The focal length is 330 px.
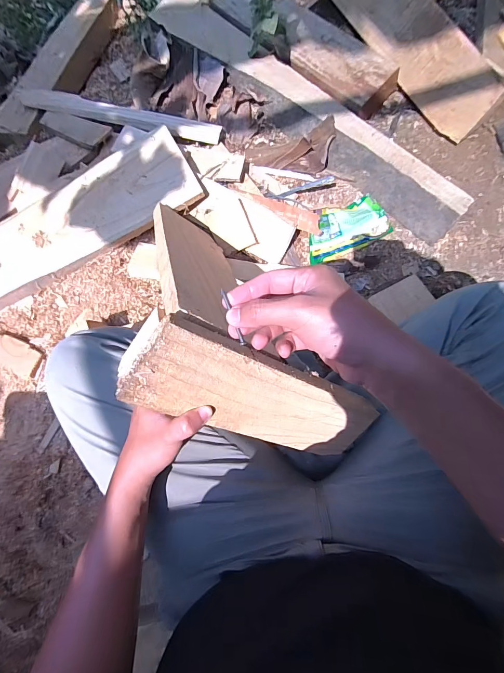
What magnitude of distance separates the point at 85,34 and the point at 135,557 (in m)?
1.16

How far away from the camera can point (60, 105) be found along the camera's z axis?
0.73 meters

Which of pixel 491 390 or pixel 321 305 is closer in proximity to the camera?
pixel 321 305

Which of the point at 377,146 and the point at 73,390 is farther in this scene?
the point at 377,146

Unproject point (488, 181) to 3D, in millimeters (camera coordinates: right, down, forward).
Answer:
(475, -310, 661)

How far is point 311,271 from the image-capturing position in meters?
0.27

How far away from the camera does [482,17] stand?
2.248ft

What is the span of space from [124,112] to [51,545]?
879 millimetres

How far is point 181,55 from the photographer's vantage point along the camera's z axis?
0.80m

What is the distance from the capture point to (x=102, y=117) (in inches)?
28.28

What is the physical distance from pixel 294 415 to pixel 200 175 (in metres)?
0.54

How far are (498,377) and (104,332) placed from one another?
477 millimetres

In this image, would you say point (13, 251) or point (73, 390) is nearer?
point (73, 390)

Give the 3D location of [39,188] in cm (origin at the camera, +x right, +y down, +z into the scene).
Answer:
(-44.3, -30.9, 68.8)

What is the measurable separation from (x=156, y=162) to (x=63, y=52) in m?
0.49

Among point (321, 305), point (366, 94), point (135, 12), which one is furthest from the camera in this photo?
point (135, 12)

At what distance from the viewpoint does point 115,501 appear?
33.2 cm

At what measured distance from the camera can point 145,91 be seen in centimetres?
79.6

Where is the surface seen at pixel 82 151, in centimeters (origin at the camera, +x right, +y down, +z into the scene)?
(-37.8, -41.2, 73.3)

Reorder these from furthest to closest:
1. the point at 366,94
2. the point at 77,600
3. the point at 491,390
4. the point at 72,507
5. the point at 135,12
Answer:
the point at 135,12 → the point at 366,94 → the point at 72,507 → the point at 491,390 → the point at 77,600

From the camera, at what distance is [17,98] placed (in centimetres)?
75.7

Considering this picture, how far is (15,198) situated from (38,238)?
0.13 m

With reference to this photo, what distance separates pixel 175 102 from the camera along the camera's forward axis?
812mm
